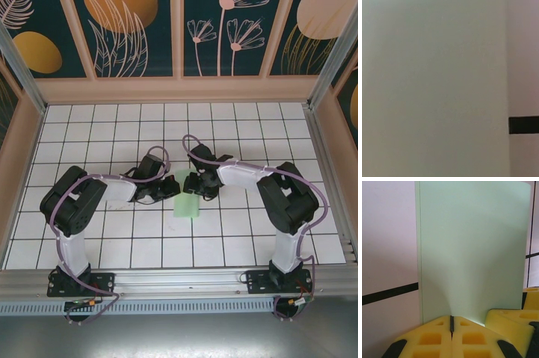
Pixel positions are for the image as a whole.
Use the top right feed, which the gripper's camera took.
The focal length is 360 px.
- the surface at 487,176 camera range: 8.5 cm
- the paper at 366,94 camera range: 9.0 cm
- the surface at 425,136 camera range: 8.6 cm
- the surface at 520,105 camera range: 8.1 cm
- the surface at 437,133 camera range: 8.5 cm
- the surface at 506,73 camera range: 8.0 cm
